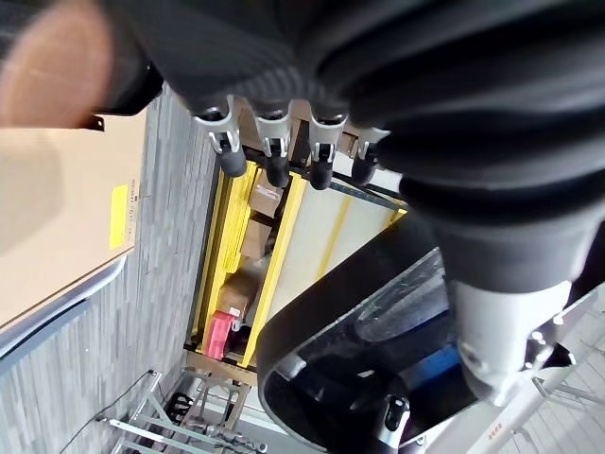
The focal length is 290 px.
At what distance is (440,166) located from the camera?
2.48 inches

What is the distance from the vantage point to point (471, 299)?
0.293ft

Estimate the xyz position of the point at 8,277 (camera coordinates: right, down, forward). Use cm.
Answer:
(-32.4, 3.5, 31.5)

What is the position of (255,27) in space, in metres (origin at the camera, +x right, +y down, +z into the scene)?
(-0.013, -0.050, 0.069)

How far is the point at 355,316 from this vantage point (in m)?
0.235

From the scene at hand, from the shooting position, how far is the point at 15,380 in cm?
102.9

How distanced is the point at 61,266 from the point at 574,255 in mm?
502

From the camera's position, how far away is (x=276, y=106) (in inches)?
5.43

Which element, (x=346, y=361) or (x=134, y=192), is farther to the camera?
(x=134, y=192)

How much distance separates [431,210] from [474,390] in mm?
100

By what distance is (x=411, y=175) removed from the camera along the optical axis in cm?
7.1

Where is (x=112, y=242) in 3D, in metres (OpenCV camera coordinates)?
(-0.322, -0.004, 0.482)

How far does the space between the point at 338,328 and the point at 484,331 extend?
0.156 meters

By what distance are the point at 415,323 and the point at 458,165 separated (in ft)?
0.712

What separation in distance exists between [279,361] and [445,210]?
0.473 ft

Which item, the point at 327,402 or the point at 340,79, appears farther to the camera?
the point at 327,402

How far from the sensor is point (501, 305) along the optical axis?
0.277 feet

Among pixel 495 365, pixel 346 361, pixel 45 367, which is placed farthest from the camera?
pixel 45 367

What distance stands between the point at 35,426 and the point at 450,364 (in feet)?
5.544

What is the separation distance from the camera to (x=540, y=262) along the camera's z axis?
7.1 centimetres

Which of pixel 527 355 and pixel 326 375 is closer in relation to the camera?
pixel 527 355

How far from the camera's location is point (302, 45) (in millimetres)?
66

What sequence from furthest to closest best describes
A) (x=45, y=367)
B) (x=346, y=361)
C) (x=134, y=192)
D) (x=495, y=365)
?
(x=45, y=367) → (x=134, y=192) → (x=346, y=361) → (x=495, y=365)
